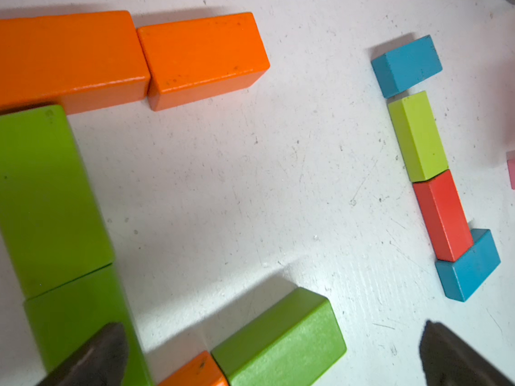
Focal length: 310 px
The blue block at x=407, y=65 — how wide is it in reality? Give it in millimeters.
~28 millimeters
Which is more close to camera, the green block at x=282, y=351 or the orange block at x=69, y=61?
the orange block
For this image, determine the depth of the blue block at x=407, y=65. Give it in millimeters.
~225 millimeters
